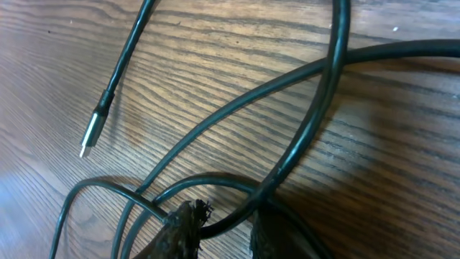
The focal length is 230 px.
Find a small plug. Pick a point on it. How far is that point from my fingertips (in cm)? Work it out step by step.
Where the fingertips would meet: at (227, 213), depth ≈ 9.5 cm
Small plug: at (95, 126), depth ≈ 14.1 cm
Ahead = object depth - fingertip depth = 14.1 - 9.5 = 4.6 cm
Right of the fingertips ≈ -8.1 cm
Down from the fingertips ≈ -3.6 cm
Straight-line distance = √(ahead² + right² + down²) = √(4.6² + (-8.1)² + (-3.6)²) = 10.0 cm
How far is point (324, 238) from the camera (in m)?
0.085
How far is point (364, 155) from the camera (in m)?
0.077
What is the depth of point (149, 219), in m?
0.142
